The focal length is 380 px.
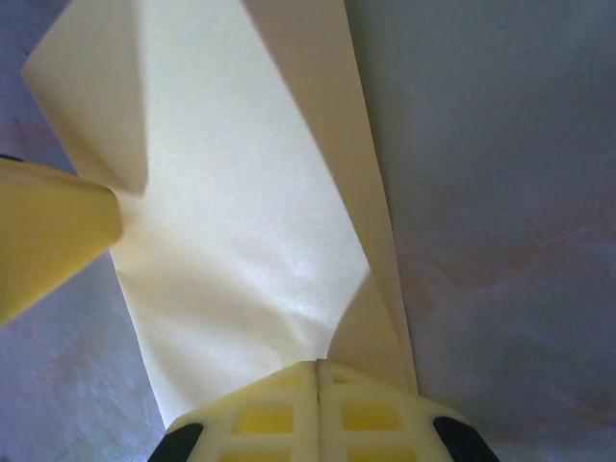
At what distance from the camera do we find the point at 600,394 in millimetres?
63

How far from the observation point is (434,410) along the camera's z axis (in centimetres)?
6.6

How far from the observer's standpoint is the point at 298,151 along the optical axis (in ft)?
0.255

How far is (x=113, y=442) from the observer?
7.03 inches

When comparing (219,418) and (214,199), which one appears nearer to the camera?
(219,418)

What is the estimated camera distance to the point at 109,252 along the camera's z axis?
136 mm

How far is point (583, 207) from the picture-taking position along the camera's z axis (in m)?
0.057

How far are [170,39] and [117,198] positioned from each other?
4.9 cm

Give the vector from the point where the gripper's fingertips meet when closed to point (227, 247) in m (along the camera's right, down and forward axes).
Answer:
(-0.023, -0.032, 0.001)

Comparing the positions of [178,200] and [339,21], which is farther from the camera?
[178,200]

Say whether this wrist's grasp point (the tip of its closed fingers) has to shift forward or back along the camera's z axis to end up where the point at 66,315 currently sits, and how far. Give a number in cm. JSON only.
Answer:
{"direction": "forward", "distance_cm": 7.7}

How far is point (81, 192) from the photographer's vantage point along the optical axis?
9.3 centimetres

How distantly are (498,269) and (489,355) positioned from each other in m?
0.018

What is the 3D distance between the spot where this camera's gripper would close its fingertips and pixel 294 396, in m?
0.022

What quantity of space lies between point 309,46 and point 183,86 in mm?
34

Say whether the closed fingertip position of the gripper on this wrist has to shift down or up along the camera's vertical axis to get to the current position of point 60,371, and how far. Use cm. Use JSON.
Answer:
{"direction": "down", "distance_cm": 3.6}

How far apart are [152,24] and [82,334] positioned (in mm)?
139

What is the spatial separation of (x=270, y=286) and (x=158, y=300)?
45 millimetres

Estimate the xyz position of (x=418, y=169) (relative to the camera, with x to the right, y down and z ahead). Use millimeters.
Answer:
(20, -11, 70)

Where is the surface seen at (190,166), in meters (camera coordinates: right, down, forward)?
(-0.030, -0.016, 0.094)

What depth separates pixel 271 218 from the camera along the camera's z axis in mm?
85

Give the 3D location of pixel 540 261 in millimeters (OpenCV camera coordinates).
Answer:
(39, 5, 62)

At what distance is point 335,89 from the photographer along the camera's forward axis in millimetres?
71
